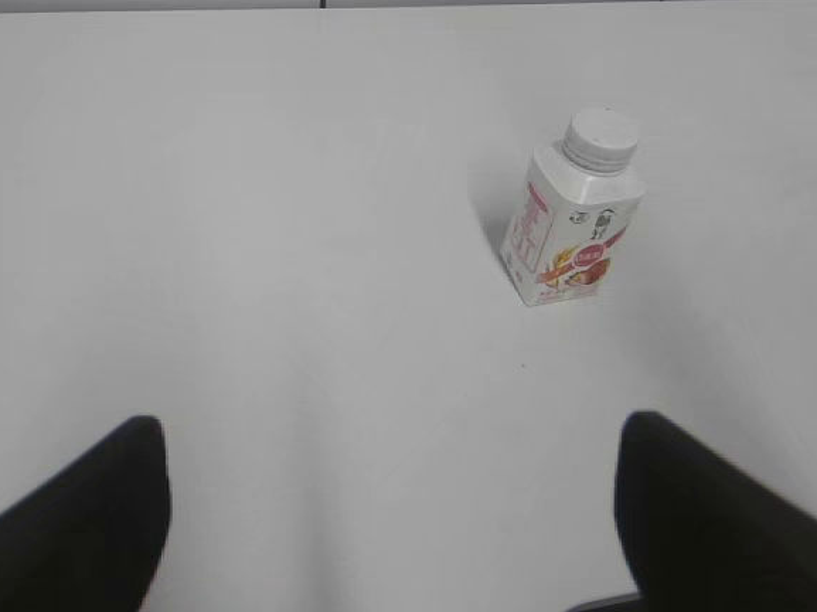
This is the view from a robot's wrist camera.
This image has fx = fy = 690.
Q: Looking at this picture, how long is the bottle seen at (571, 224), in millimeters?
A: Around 118 mm
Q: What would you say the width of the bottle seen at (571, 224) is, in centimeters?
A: Around 5.6 cm
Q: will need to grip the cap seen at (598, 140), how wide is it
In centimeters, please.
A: Around 3.4 cm
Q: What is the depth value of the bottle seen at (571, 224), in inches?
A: Around 14.2 in
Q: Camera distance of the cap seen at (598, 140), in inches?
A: Around 13.3 in
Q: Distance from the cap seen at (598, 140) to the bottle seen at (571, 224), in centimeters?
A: Around 4.5 cm
